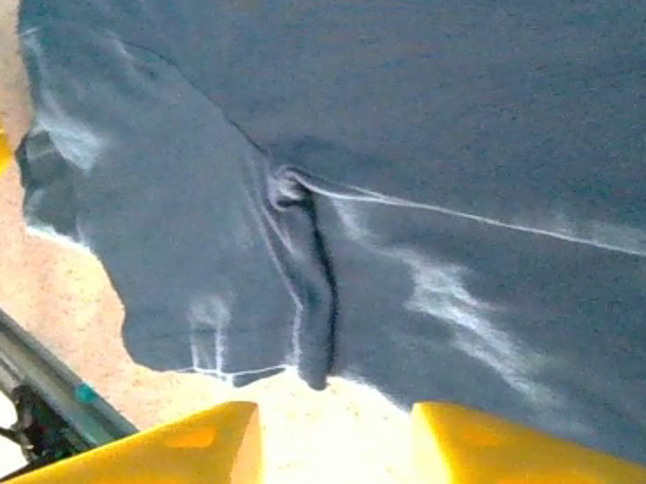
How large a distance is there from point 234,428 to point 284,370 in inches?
8.84

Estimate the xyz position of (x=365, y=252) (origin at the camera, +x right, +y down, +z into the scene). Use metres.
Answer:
(0.015, 0.003, 0.249)

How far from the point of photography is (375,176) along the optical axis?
0.770ft

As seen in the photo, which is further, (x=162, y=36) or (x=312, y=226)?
(x=162, y=36)

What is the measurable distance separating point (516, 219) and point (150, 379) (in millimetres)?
262

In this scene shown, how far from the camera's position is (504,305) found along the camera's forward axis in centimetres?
21.3

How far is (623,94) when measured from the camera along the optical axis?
16.9 centimetres

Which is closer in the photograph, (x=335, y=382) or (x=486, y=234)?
(x=486, y=234)

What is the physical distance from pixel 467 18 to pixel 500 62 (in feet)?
0.054

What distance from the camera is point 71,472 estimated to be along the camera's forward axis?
7.3 cm

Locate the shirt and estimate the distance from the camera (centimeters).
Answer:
(551,13), 17.5 centimeters

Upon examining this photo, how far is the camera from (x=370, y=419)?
0.898ft

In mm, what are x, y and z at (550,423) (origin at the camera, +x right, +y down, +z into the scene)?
(69, 55, 215)

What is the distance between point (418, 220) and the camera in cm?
22.8

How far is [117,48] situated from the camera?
32.4 cm

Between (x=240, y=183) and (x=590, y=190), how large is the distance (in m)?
0.150

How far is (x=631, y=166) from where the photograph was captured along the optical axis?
0.569 feet
